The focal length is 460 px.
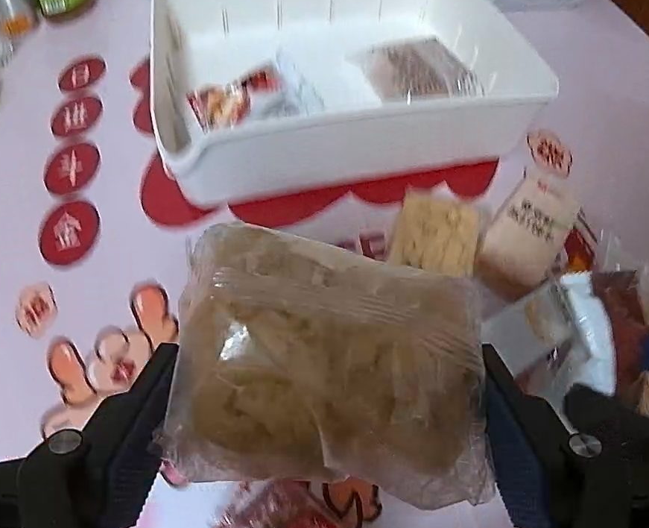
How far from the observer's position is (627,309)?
0.142 m

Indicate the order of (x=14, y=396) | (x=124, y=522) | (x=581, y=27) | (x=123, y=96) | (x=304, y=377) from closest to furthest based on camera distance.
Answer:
(x=124, y=522) < (x=304, y=377) < (x=14, y=396) < (x=123, y=96) < (x=581, y=27)

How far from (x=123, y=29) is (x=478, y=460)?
1.798 feet

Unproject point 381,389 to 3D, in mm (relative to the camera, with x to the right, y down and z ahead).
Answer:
(12, 27, 97)

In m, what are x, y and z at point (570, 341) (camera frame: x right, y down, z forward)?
(0.176, 0.058, 0.292)

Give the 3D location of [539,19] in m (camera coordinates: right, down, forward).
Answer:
(0.308, -0.341, 0.530)

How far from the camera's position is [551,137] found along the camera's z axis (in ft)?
1.351

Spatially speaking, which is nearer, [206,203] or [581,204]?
[206,203]

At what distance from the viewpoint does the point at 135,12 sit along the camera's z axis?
469 mm

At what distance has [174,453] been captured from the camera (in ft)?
0.296

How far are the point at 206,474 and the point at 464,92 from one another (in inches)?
14.57

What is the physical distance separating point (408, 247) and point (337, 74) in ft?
0.709

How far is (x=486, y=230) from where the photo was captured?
0.339 m

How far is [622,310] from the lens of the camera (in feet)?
0.460

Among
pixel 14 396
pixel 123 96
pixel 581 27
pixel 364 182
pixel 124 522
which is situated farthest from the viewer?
pixel 581 27

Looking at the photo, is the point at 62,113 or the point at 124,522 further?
the point at 62,113

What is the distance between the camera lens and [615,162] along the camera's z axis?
407mm

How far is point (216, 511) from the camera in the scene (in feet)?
0.797

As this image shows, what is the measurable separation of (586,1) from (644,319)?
0.717m

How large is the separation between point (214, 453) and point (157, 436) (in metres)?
0.013

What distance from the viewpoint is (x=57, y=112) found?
0.381 meters

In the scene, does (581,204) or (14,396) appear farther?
(581,204)
